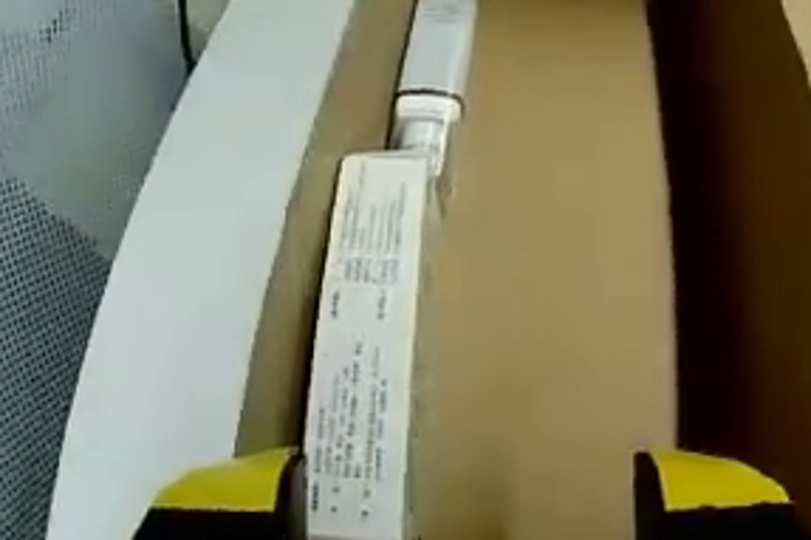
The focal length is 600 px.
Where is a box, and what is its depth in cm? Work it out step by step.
Position in the image: (363, 360)
Edges: (312, 350), (417, 355)
Apparent size = √((417 - 312)² + (355 - 350)²) = 105 px
Physical size ≈ 2.9 cm
Depth = focal length · physical size / apparent size = 600 · 2.9 / 105 = 16.6 cm
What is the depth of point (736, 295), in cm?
19.8
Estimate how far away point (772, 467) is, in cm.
15.1
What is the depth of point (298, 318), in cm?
15.6
